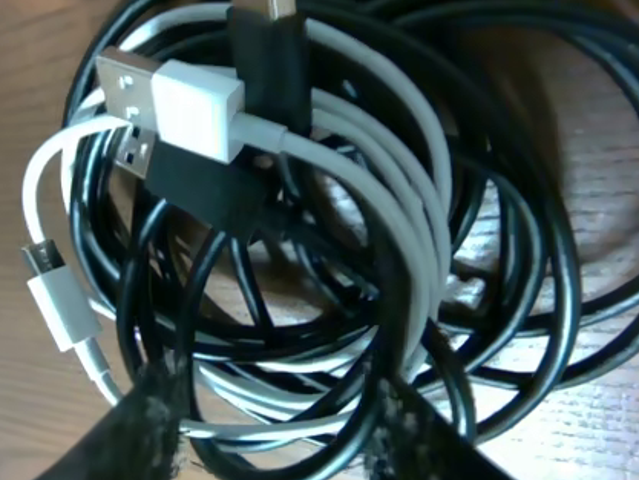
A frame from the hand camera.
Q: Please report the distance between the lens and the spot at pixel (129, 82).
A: The camera is 84 millimeters from the spot at pixel (129, 82).
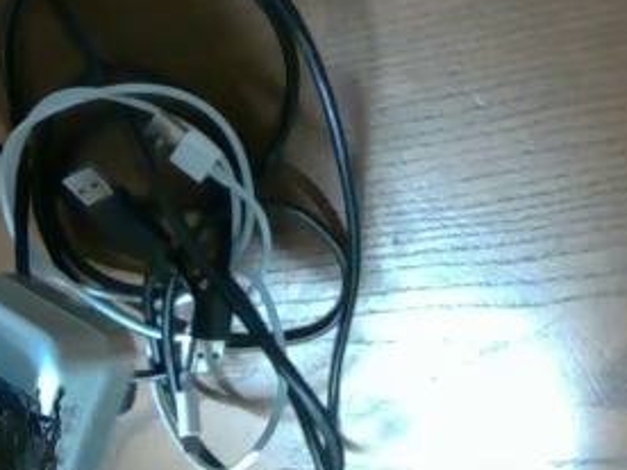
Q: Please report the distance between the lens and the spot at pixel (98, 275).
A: The camera is 312 millimeters from the spot at pixel (98, 275).
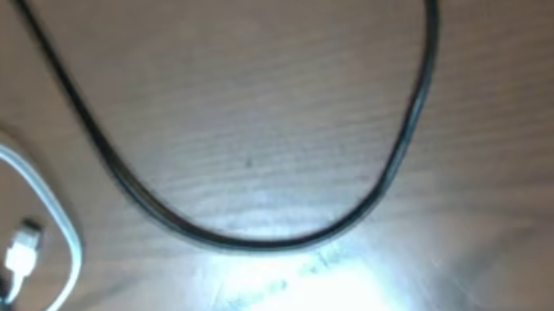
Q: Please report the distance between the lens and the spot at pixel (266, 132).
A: The camera is 242 millimeters from the spot at pixel (266, 132).
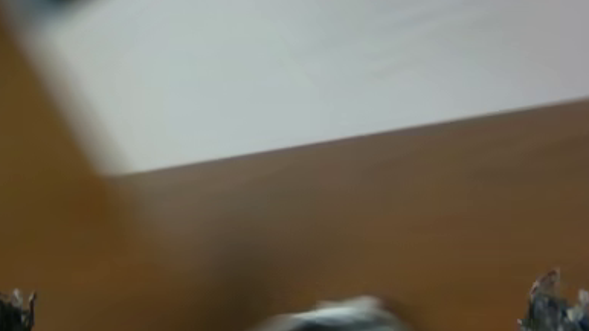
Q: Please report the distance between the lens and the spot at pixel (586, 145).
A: The camera is 480 millimeters from the spot at pixel (586, 145).
